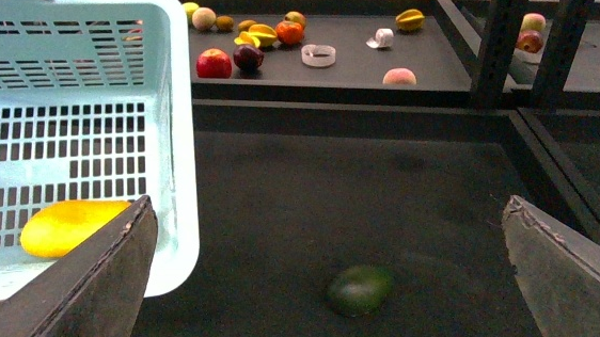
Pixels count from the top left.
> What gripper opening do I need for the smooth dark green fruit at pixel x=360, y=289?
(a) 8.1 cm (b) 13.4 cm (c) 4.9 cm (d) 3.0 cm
(a)
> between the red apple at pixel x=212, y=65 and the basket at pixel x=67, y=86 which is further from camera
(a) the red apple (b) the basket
(a)
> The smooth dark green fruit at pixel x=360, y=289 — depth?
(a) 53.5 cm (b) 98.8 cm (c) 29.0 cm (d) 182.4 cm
(a)
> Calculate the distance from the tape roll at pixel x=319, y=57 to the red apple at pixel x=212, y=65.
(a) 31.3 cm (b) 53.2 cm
(a)
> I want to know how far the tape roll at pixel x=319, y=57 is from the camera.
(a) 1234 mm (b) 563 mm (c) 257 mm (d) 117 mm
(a)
